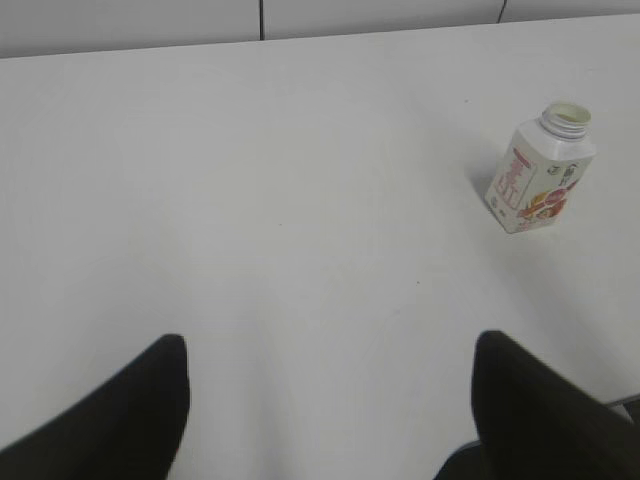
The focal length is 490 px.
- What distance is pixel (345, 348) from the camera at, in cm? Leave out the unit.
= 37.8
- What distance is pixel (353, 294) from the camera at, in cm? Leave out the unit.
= 41.1
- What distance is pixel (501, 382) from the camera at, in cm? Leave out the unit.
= 10.2
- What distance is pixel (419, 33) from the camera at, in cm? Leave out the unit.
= 72.1
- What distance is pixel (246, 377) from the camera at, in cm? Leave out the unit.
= 35.9
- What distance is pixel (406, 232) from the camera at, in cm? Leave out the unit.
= 46.1
